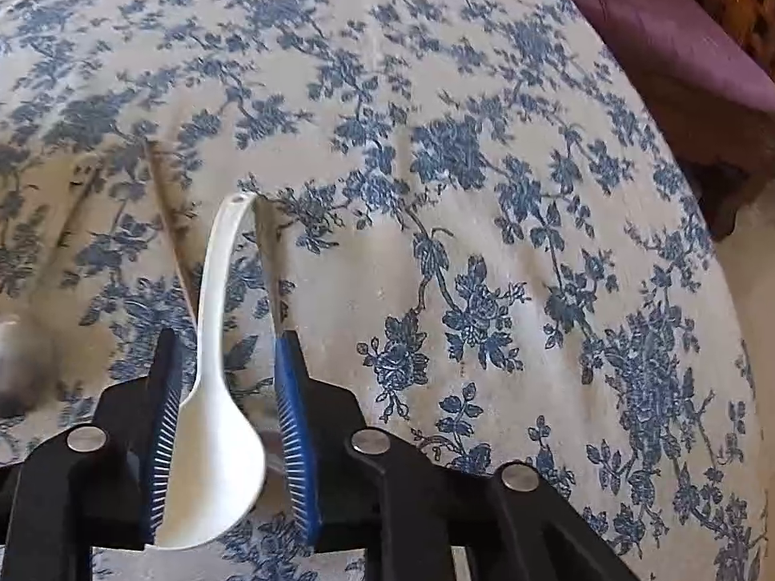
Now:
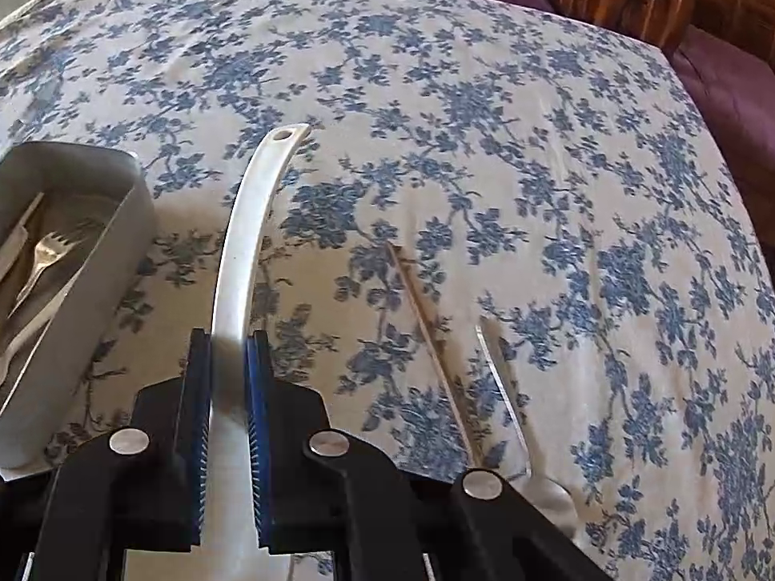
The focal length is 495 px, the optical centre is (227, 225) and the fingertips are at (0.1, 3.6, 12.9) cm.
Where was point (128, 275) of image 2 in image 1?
out of view
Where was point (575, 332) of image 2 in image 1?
[368, 209]
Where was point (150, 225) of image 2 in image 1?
out of view
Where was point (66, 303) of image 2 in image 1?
out of view
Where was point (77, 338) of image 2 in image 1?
out of view
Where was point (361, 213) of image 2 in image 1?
[124, 116]
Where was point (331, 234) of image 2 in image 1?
[88, 139]
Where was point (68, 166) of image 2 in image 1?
out of view
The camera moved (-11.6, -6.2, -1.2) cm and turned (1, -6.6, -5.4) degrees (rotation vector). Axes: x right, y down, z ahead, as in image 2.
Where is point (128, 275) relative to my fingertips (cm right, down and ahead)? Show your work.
Same point in image 1: out of view, so can't triangulate
Depth ≈ 30.9 cm
Right of the camera = (x - centre x) * depth / focal length = (128 - 227) * 30.9 / 495 = -6.2 cm
Down from the camera = (y - centre y) * depth / focal length = (275 - 225) * 30.9 / 495 = 3.1 cm
Offset = (right, down, depth) - fingertips = (-6.2, 3.1, 30.9) - (0.1, 3.6, 12.9) = (-6.3, -0.5, 18.0) cm
Between the fingers? no
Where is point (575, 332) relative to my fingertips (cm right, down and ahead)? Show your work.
Same point in image 1: (368, 209)
Lens distortion: too large to triangulate
Depth ≈ 24.6 cm
Right of the camera ≈ 21.6 cm
Down from the camera ≈ 6.6 cm
Offset = (right, down, depth) - fingertips = (21.6, 6.6, 24.6) - (0.1, 3.6, 12.9) = (21.5, 3.0, 11.7) cm
Between the fingers? no
